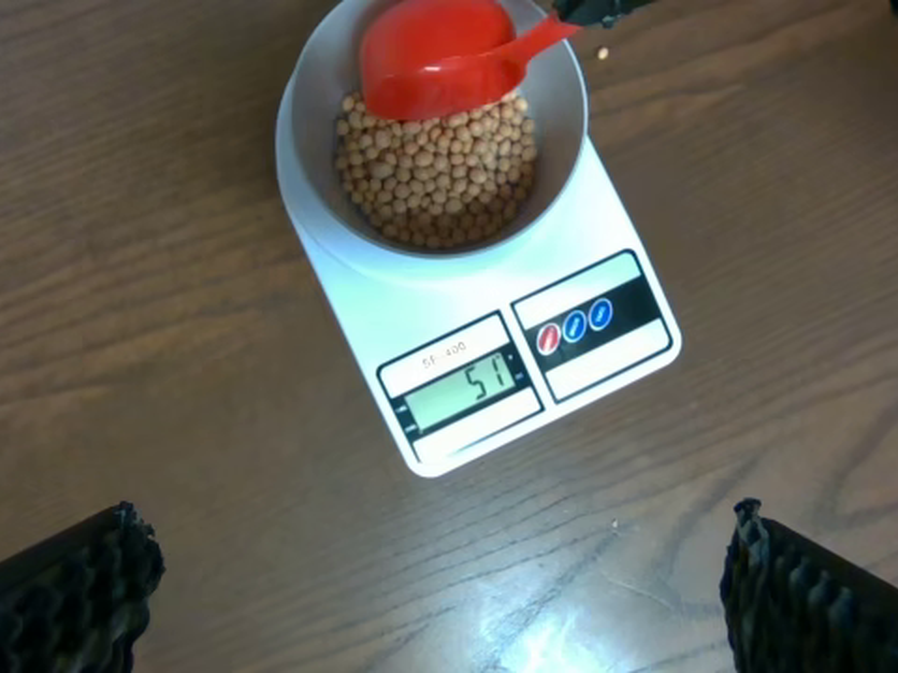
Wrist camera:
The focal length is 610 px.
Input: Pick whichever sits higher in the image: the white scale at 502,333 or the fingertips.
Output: The white scale at 502,333.
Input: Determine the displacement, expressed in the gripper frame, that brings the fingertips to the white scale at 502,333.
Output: Right by 2.7 cm / down by 5.7 cm / forward by 19.8 cm.
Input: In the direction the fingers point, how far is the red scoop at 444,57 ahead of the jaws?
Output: Roughly 16.2 cm.
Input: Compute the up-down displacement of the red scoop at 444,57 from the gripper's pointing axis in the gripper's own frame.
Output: Up by 6.7 cm.
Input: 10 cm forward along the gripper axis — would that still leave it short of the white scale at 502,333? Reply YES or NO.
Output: YES.
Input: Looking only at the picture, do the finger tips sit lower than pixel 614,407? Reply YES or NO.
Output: YES.
